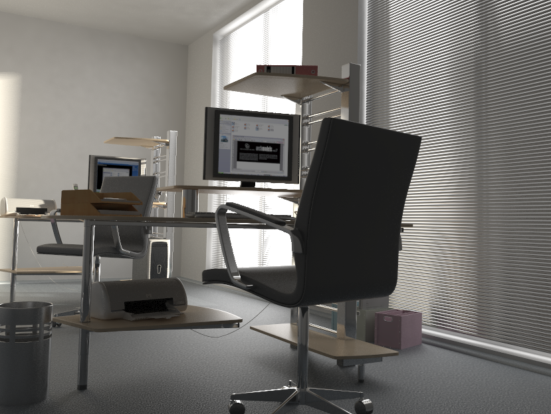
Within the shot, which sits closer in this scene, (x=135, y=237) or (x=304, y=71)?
(x=304, y=71)

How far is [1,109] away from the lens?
21.3 ft

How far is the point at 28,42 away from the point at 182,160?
222cm

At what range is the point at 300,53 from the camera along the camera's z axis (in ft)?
17.4

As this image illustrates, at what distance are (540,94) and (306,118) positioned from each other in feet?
4.20

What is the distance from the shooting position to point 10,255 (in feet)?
21.4

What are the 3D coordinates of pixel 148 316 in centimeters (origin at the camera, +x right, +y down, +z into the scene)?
(-56, 48, 261)

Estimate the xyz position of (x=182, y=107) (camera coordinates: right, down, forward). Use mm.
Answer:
(-1191, -1273, 7528)

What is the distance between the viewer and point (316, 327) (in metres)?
3.29

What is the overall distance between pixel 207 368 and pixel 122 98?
4.96 metres

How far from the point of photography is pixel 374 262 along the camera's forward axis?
2066 mm

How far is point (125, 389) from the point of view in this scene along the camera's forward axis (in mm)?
2542

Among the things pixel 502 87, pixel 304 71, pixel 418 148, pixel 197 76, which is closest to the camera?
pixel 418 148

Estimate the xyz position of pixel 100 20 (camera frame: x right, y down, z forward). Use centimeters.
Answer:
(-201, -213, 673)

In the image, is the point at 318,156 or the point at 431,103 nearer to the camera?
the point at 318,156

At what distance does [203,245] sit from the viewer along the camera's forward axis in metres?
6.88

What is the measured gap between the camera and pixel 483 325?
3.40 m

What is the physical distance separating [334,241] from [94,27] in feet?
19.7

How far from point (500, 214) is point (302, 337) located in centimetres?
171

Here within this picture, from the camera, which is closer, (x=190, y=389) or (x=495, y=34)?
(x=190, y=389)

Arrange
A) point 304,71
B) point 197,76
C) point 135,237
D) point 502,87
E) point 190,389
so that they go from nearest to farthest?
1. point 190,389
2. point 304,71
3. point 502,87
4. point 135,237
5. point 197,76

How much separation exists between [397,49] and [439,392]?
2.47 meters

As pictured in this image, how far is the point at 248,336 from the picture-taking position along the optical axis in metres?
3.77
